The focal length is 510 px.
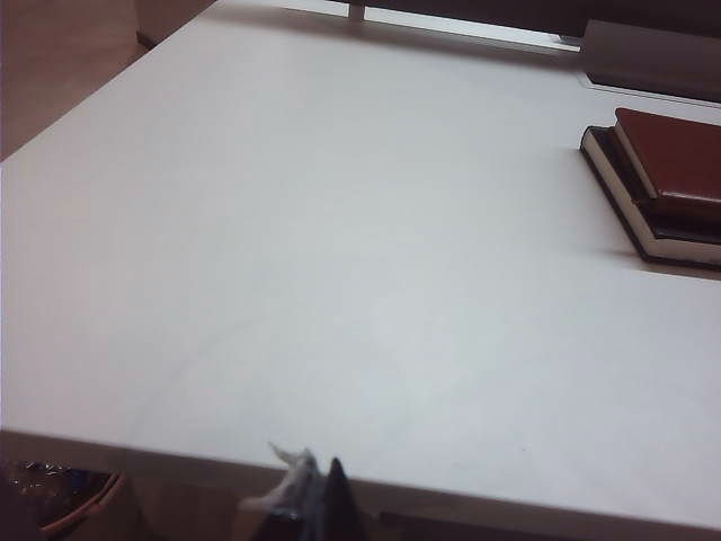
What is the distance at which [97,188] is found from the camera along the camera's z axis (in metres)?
0.35

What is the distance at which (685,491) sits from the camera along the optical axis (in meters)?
0.23

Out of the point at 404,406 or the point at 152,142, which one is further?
the point at 152,142

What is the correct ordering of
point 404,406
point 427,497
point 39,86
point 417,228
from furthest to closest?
point 39,86 > point 417,228 > point 404,406 > point 427,497

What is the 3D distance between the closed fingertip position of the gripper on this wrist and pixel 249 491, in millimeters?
143

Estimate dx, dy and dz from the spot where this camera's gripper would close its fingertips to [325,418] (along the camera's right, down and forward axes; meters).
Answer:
(-0.012, 0.030, 0.141)

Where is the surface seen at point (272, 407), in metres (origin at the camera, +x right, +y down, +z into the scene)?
(-0.046, 0.063, 0.238)

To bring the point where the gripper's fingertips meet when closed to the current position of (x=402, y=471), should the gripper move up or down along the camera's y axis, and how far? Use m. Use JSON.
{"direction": "down", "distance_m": 0.048}

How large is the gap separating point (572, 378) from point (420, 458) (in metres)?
0.10

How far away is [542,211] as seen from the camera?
1.294ft

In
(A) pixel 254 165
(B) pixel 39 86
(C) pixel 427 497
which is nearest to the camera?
(C) pixel 427 497

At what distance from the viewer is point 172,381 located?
0.794 ft

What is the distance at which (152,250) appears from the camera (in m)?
0.31

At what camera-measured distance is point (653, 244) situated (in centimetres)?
35.0

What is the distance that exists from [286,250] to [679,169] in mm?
290

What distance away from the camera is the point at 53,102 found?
240.4cm

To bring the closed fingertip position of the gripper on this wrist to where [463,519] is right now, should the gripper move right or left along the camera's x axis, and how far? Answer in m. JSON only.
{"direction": "right", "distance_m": 0.050}

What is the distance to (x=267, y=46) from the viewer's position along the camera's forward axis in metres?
0.61

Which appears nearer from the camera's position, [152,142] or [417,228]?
[417,228]

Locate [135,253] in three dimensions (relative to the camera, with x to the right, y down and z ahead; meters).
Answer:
(-0.141, -0.011, 0.308)

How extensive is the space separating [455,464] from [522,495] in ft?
0.10

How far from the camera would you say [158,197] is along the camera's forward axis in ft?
1.16

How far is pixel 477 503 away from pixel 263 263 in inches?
7.06

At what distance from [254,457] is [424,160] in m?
0.29

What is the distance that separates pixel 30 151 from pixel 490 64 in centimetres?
51.6

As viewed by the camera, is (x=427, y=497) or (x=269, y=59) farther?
(x=269, y=59)

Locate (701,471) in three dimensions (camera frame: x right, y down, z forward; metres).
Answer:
(0.153, 0.092, 0.236)
